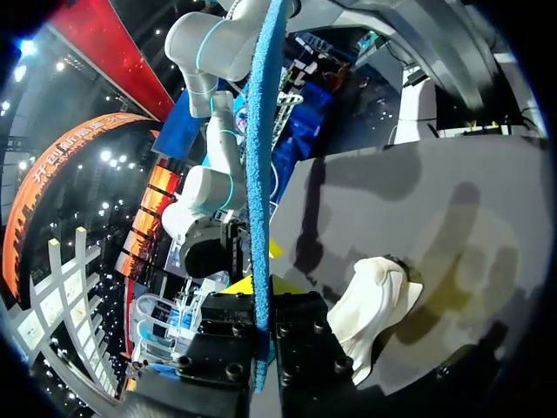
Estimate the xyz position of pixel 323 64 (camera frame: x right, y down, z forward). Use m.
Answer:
(1.031, -2.895, 2.783)

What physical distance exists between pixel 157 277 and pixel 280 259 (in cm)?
593.5

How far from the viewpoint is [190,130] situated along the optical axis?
2032 millimetres

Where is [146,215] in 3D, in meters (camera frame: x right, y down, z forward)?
(-3.938, 0.224, 4.821)

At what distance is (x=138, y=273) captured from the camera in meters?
4.618

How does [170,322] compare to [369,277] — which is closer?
[369,277]

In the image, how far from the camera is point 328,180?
1.997ft

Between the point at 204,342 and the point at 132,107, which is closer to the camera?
the point at 204,342

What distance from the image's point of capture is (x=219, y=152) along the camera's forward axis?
47.0 cm

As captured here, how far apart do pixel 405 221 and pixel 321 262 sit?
0.254 meters

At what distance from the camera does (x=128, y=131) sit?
349.1cm

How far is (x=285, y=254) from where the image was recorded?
687 millimetres

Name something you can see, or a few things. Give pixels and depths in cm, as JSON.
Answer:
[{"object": "insole", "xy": [259, 165], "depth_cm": 5.8}]

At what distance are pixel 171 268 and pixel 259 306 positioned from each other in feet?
20.300

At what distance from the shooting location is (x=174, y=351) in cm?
378.2

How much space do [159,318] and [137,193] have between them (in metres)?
3.960

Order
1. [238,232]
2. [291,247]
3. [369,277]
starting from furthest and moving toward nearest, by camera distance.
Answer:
1. [291,247]
2. [238,232]
3. [369,277]

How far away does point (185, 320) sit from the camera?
425.9 cm
